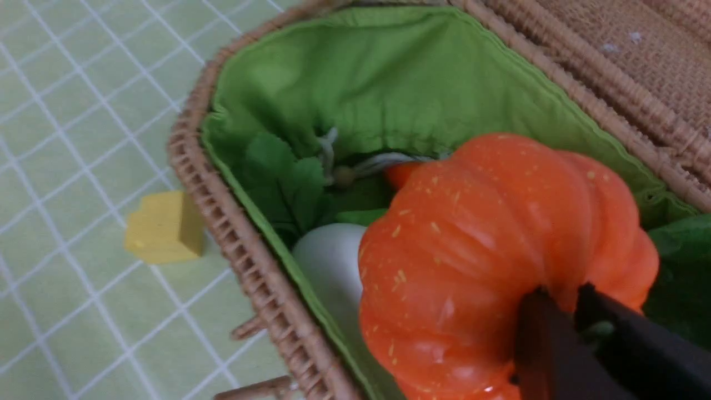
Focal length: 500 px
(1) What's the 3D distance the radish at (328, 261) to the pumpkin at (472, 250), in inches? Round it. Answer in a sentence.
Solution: From the radish at (328, 261) to the pumpkin at (472, 250) it is 5 inches.
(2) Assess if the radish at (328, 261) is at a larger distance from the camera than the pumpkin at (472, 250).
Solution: Yes
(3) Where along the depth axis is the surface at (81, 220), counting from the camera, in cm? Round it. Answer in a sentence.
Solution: In camera coordinates, the surface at (81, 220) has a depth of 39 centimeters.
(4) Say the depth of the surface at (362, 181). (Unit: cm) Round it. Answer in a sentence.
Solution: The distance between the lens and the surface at (362, 181) is 33 centimeters.
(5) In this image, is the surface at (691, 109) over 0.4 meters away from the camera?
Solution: No
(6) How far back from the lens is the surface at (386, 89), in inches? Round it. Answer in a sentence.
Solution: In camera coordinates, the surface at (386, 89) has a depth of 12 inches.
